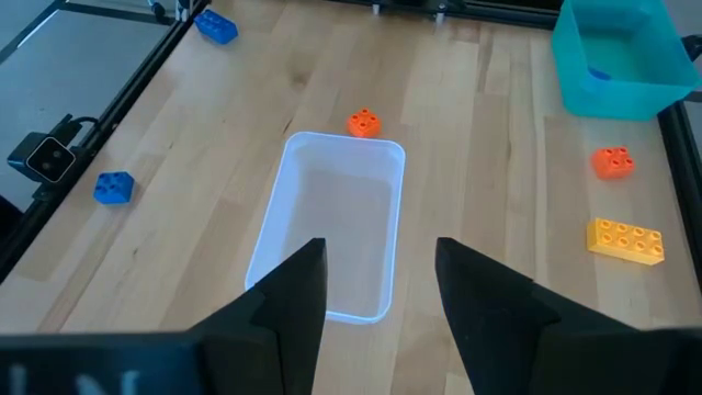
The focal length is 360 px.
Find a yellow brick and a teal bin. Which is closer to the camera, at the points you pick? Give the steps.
Yellow brick: pixel (627, 241), depth ≈ 37.0 cm
Teal bin: pixel (625, 67), depth ≈ 51.8 cm
Comparison: 37.0 < 51.8
Answer: yellow brick
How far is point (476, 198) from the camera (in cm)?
42.2
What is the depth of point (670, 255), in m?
0.38
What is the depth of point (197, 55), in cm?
55.7
